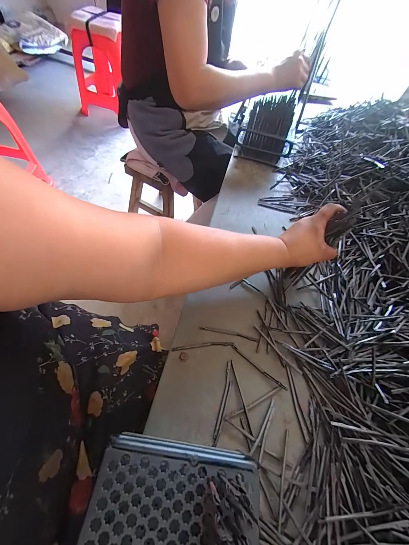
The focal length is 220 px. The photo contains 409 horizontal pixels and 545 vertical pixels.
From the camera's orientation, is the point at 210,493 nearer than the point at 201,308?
Yes

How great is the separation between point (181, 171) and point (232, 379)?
2.223 ft

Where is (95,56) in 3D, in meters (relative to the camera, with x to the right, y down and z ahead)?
(-0.655, -1.301, 1.351)

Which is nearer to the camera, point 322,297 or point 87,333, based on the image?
point 87,333

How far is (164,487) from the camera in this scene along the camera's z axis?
196mm

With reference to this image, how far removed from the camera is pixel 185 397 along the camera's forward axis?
0.31 m

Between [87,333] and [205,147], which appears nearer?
[87,333]

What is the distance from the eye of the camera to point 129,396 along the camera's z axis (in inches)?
12.55

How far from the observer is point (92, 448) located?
0.28 m

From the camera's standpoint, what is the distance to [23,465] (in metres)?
0.21

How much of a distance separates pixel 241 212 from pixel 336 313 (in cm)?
28.6

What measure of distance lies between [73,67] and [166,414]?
2.32 meters

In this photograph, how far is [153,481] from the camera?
0.20m

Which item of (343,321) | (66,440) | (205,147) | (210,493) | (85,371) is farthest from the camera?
(205,147)

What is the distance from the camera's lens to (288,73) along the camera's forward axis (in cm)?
56.8

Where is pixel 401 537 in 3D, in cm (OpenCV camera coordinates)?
(20.4, 27.3, 23.2)

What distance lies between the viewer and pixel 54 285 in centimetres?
18.5

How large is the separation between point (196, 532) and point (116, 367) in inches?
7.98

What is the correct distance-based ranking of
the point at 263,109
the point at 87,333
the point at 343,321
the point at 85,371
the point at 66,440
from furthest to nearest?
the point at 263,109 → the point at 343,321 → the point at 87,333 → the point at 85,371 → the point at 66,440

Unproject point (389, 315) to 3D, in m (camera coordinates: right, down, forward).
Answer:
(0.320, 0.074, 0.389)

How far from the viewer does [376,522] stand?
0.799 feet

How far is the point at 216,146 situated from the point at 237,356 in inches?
26.23

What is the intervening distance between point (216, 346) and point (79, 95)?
1854 mm
